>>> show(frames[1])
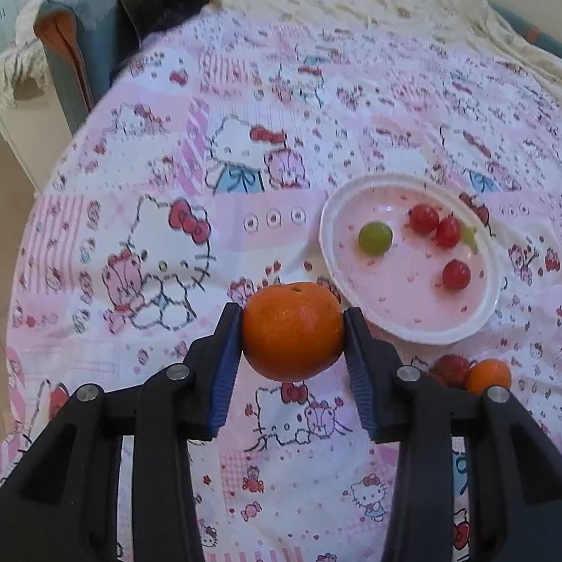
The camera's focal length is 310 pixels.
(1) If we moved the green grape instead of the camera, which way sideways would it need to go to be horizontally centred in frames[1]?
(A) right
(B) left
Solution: B
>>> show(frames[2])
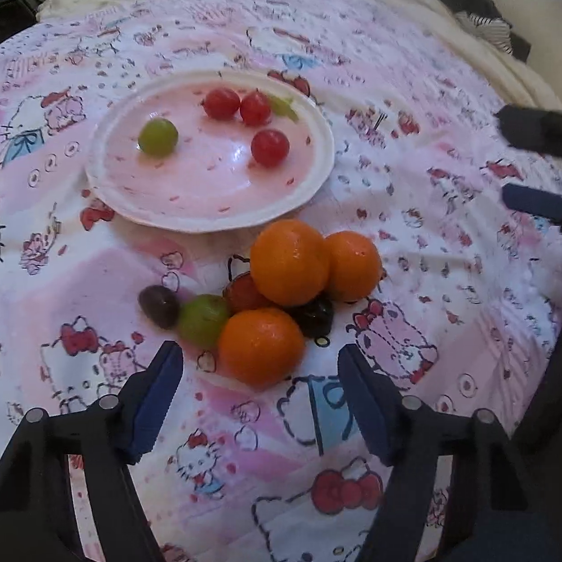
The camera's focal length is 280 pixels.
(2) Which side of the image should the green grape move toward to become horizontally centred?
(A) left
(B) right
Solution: B
